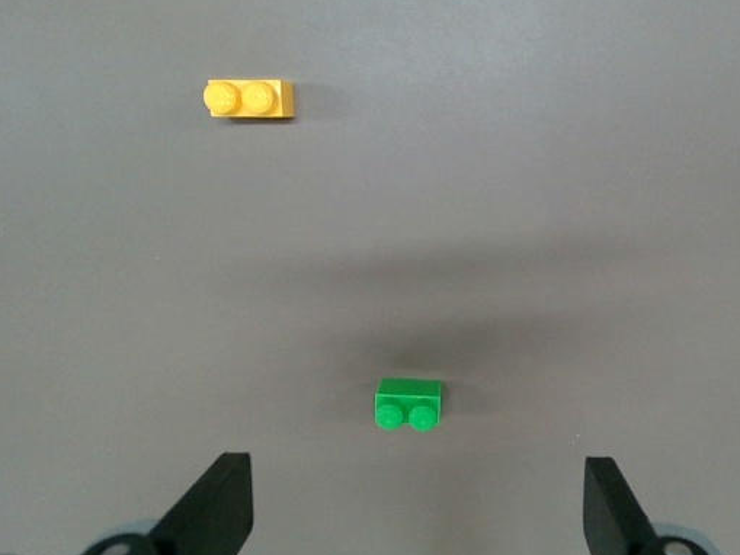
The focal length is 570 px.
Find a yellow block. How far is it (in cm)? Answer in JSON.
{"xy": [227, 96], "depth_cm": 46.7}
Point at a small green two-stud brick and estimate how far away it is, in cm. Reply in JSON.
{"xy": [412, 401], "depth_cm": 53.7}
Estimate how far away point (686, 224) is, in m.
0.54
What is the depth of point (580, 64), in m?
0.51
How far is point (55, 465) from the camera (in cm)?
60.0
